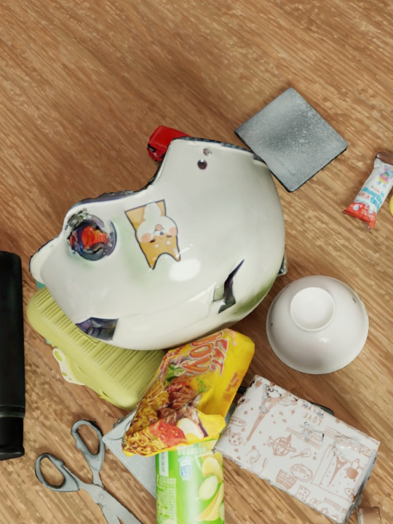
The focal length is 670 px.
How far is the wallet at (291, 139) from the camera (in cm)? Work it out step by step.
Edge pixels: (263, 107), (320, 169)
True size ≈ 10.8 cm
Size in the image = √((320 − 263)² + (169 − 107)²) = 84 px
Distance = focal length × true size ÷ size in the image = 670 × 10.8 ÷ 84 = 86.1 cm
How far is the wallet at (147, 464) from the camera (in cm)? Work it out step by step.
Edge pixels: (235, 403), (149, 493)
True size ≈ 13.3 cm
Size in the image = √((235 − 149)² + (493 − 403)²) = 124 px
Distance = focal length × true size ÷ size in the image = 670 × 13.3 ÷ 124 = 71.9 cm
